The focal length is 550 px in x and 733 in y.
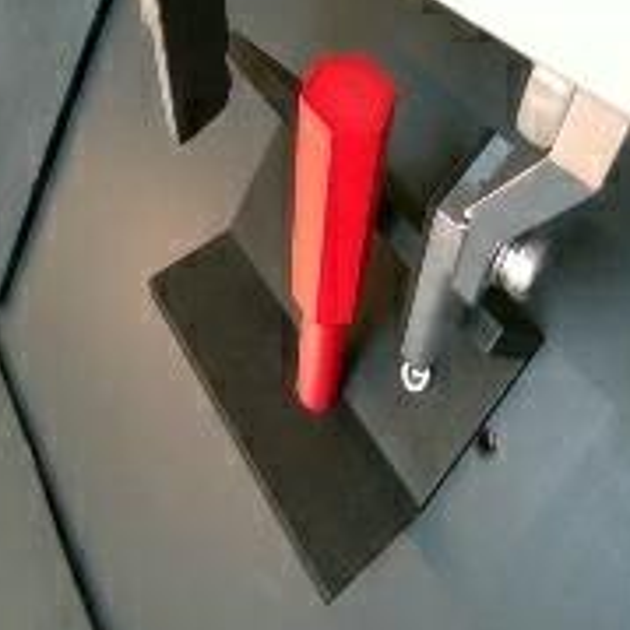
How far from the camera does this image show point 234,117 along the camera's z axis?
25.2cm

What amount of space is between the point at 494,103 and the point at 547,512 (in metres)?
0.100

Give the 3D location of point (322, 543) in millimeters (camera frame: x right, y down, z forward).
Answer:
(2, 55, 177)

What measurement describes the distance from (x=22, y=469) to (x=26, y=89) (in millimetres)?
172

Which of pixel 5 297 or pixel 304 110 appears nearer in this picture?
pixel 304 110

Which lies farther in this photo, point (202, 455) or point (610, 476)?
point (202, 455)

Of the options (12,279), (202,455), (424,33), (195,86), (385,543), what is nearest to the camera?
(195,86)

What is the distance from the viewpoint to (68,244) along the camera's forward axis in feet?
1.058

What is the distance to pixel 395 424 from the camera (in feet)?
0.637

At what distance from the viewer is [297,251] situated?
15.3 centimetres

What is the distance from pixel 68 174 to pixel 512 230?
0.982 ft

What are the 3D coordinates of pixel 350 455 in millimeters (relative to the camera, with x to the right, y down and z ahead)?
(12, 37, 194)

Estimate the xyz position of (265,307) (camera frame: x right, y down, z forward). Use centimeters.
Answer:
(-2.0, -0.2, 22.2)

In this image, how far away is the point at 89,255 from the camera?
310 millimetres

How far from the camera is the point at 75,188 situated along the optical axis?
1.050 feet

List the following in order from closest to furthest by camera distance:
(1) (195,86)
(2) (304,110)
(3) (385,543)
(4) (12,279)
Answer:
(2) (304,110)
(1) (195,86)
(3) (385,543)
(4) (12,279)

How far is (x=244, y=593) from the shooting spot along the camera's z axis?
236 millimetres

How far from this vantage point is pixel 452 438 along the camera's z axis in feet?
0.600

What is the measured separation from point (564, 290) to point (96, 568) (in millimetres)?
256

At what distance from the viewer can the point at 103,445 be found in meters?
0.295

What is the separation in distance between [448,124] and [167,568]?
198 mm

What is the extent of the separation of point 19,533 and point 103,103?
193 mm

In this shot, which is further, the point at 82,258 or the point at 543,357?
the point at 82,258
